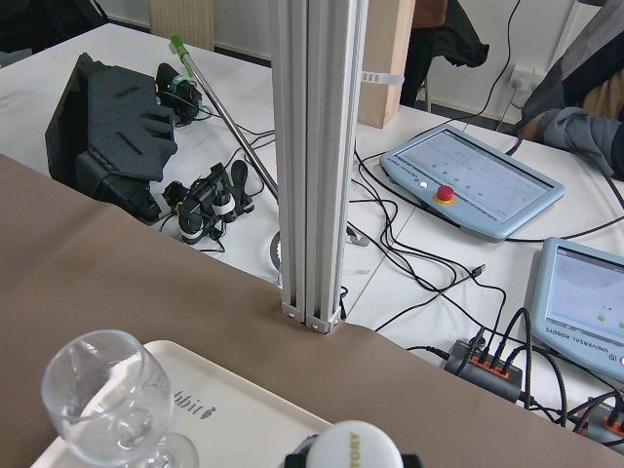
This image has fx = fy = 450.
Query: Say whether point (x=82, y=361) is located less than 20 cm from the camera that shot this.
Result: no
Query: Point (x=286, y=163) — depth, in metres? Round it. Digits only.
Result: 0.39
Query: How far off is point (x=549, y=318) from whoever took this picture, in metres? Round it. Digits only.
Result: 0.66
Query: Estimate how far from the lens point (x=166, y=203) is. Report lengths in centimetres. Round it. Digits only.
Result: 82
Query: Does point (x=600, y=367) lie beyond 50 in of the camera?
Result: no
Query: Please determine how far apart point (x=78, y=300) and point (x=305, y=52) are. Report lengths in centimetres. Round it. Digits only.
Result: 44
